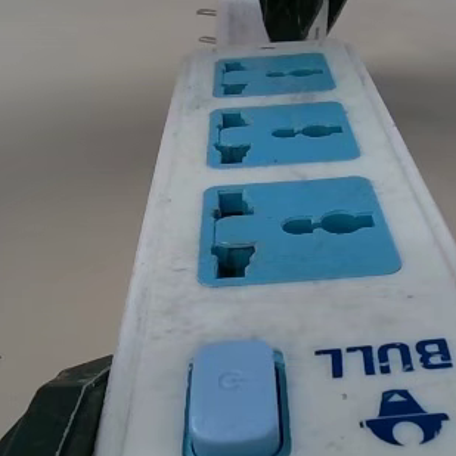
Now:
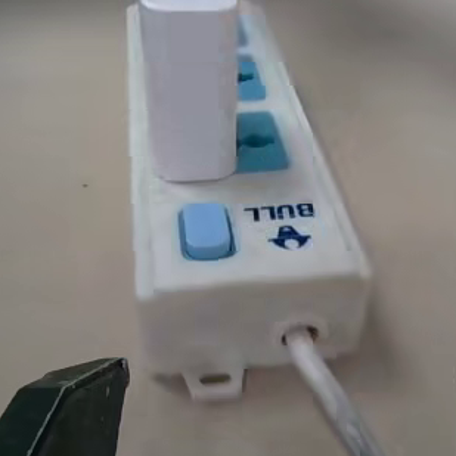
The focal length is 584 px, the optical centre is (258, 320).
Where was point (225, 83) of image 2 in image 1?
moved
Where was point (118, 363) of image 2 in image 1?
on the gripper
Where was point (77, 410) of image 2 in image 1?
on the gripper
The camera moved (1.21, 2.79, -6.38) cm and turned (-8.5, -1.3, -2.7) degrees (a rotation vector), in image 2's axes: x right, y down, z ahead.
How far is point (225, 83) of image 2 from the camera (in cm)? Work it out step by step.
In image 1: it moved, so can't triangulate
Estimated depth: about 14.5 cm
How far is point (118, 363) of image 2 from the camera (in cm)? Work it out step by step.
In image 1: it moves with the camera, so can't triangulate
Estimated depth: about 9.9 cm
